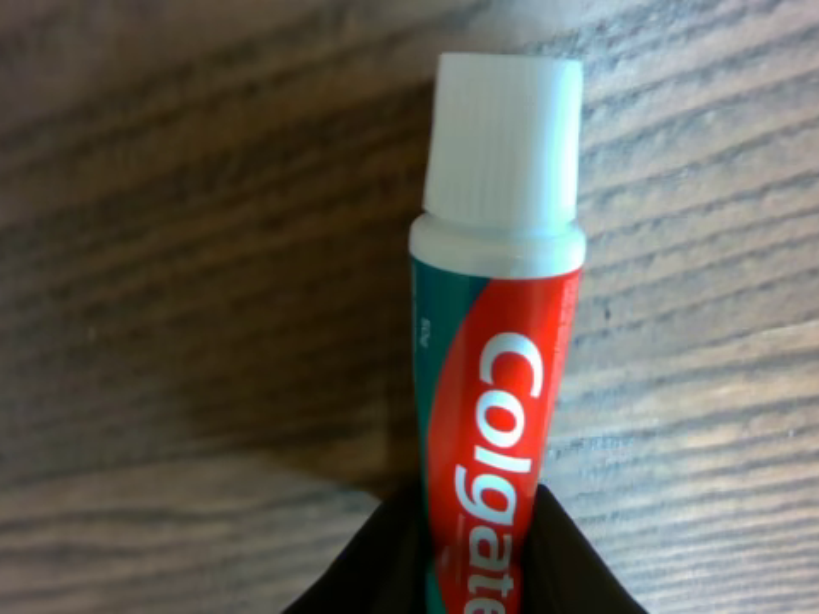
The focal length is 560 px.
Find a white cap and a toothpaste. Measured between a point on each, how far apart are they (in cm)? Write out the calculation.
White cap: at (509, 96), depth ≈ 6.2 cm
Toothpaste: at (497, 241), depth ≈ 6.4 cm
Offset across the image ≈ 1.6 cm
Depth offset = 6.4 - 6.2 = 0.2 cm
Total distance = √(offset across the image² + depth offset²) = √(1.6² + 0.2²) = 1.6 cm
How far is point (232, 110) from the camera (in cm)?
7.4
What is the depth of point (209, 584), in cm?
10.2
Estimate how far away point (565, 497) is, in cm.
10.2
